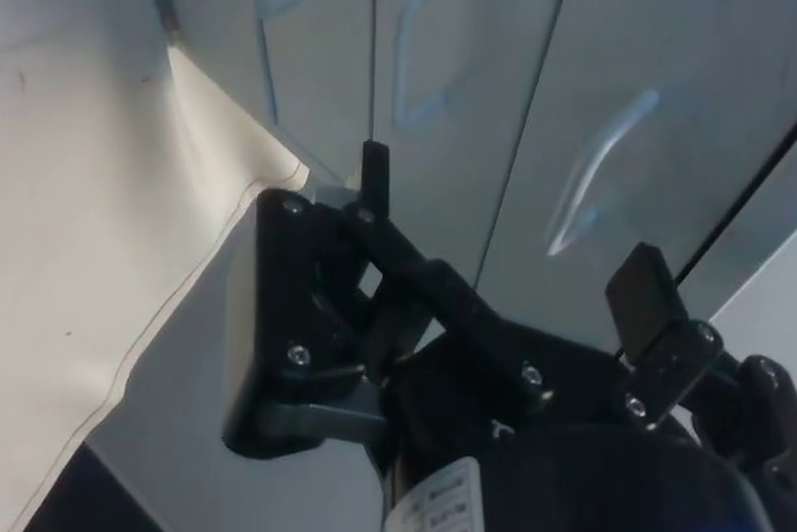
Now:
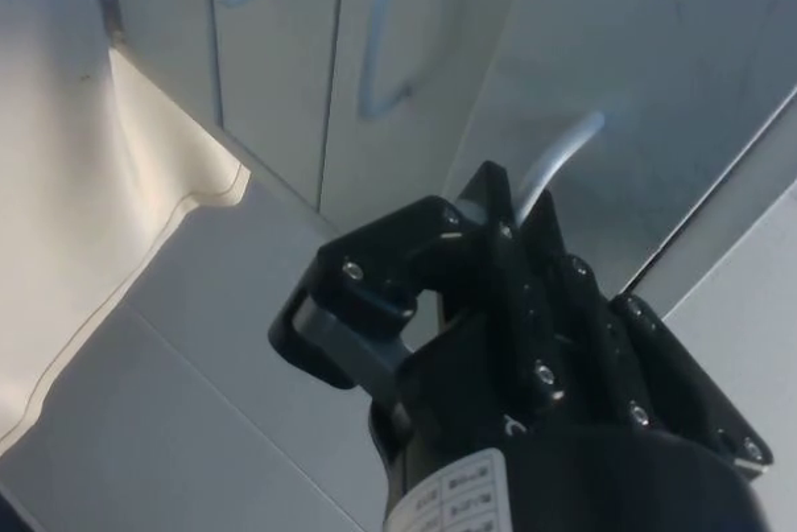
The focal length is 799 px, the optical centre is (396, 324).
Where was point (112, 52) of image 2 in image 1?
[171, 49]
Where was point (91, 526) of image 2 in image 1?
[182, 490]
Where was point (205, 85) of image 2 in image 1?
[257, 82]
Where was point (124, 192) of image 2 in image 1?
[190, 183]
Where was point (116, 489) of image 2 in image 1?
[204, 455]
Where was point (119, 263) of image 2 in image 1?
[190, 250]
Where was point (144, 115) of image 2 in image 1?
[206, 109]
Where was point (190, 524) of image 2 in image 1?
[274, 490]
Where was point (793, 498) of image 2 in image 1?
out of view
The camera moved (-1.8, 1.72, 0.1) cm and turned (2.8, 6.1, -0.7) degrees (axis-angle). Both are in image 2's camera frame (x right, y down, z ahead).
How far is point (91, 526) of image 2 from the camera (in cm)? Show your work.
Same point in image 1: (182, 490)
Lens distortion: small
Without the rotation = (182, 490) rotated by (-2.8, -6.1, 0.7) degrees = (82, 535)
Disparity in x = 82 - 91 = -9 px, too small to triangulate
Depth ≈ 139.5 cm
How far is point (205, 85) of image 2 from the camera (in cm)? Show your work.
Same point in image 1: (257, 82)
Lens distortion: small
Without the rotation = (257, 82) rotated by (-2.8, -6.1, 0.7) degrees = (173, 117)
Disparity in x = 173 - 205 = -32 px
Pixels from centre = 173 - 396 = -223 px
Depth = (focal length × move right - pixels from centre × move ahead) / disparity = (799 × (-1.8) - (-223) × 0.1) / (-32) = (-1438.2 - (-22.3)) / (-32) = -1415.9 / (-32) = 44.2 cm
